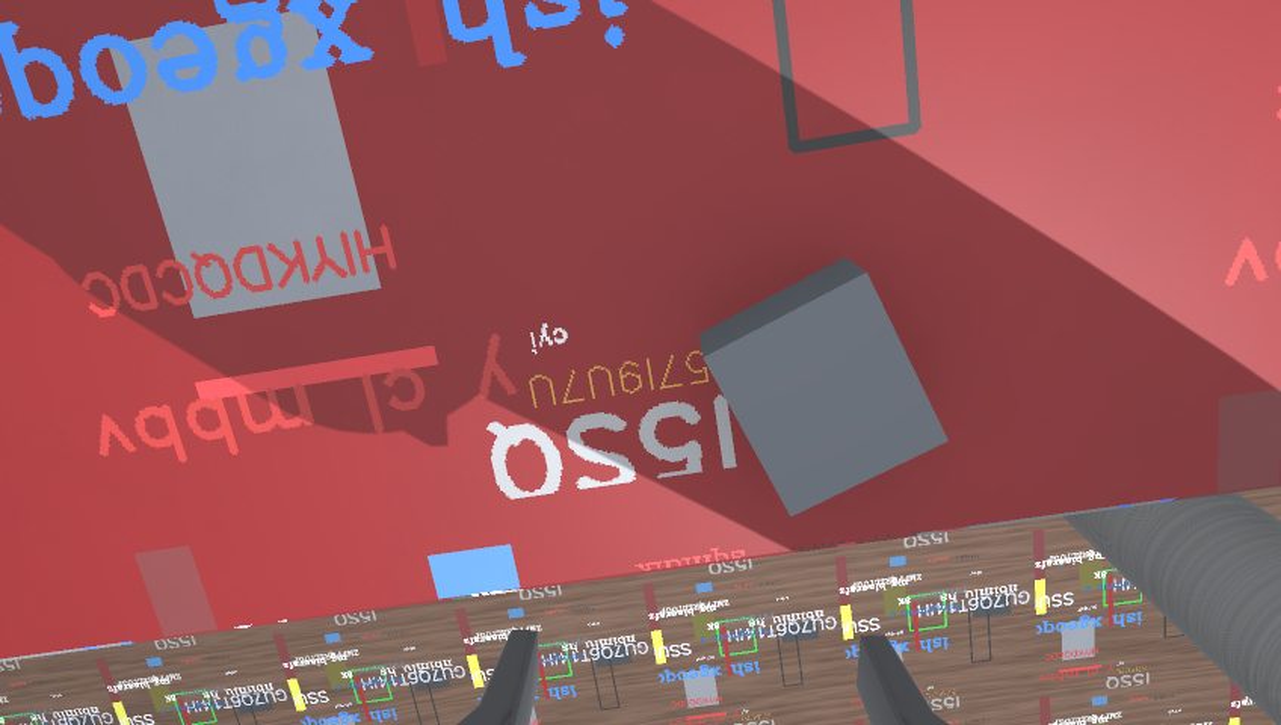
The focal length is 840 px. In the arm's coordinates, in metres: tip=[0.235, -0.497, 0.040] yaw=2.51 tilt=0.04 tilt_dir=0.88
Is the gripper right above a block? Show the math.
Block: pixel (822, 385)
Spot straight below the gripper: (685, 500)
Error right in the image ≈ 0.030 m
Error up in the image ≈ 0.040 m
Image right, in the arm's axes = (cos(yaw), sin(yaw)) = (cos(2.51), sin(2.51)) = (-0.807, 0.590)
Image up, in the arm's axes = (-sin(yaw), cos(yaw)) = (-0.590, -0.807)
Move = error right × image right + error up × image up = 0.030 × (-0.807, 0.590) + 0.040 × (-0.590, -0.807) = (-0.048, -0.015) m
New position = tip + move = (0.235, -0.497) + (-0.048, -0.015) = (0.187, -0.512) m
Distance to move = √((-0.048)² + (-0.015)²) = 0.050 m
Lined up (within 0.02 m)? 0.050 ≥ 0.02, so no
